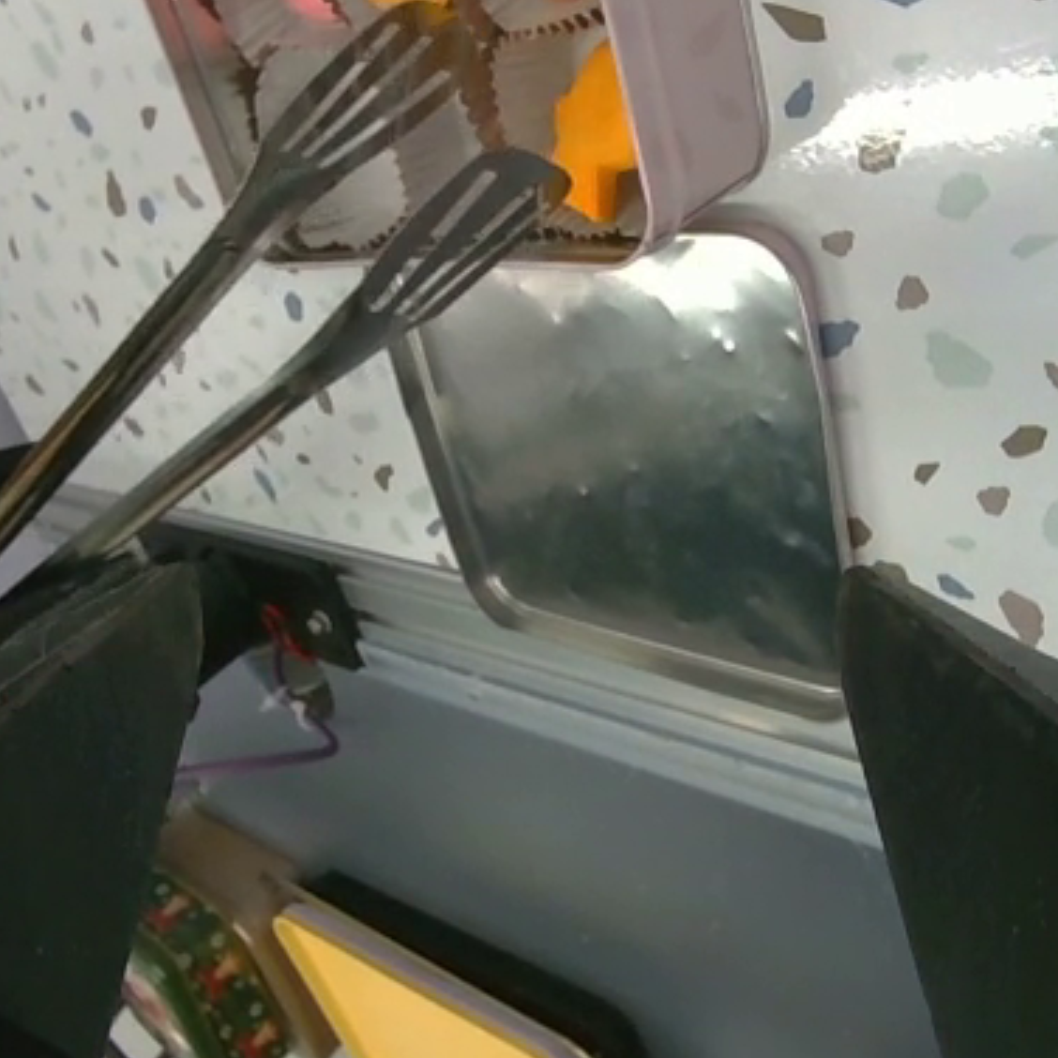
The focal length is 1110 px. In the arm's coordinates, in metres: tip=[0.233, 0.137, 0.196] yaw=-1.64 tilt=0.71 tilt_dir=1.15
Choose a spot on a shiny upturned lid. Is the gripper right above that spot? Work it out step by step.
Shiny upturned lid: pixel (645, 443)
Going straight down, the gripper lands at: (1010, 163)
Gap right in the picture ≈ -0.097 m
Gap up in the picture ≈ -0.129 m
Picture right, in the arm's axes = (cos(yaw), sin(yaw)) = (cos(-1.64), sin(-1.64)) = (-0.069, -0.998)
Picture up, in the arm's axes = (-sin(yaw), cos(yaw)) = (0.998, -0.069)
Move = gap right × picture right + gap up × picture up = -0.097 × (-0.069, -0.998) + (-0.129) × (0.998, -0.069) = (-0.122, 0.106) m
New position = tip + move = (0.233, 0.137) + (-0.122, 0.106) = (0.111, 0.243) m
Length of the move = √((-0.122)² + 0.106²) = 0.162 m
Lined up (within 0.02 m)? 0.162 ≥ 0.02, so no
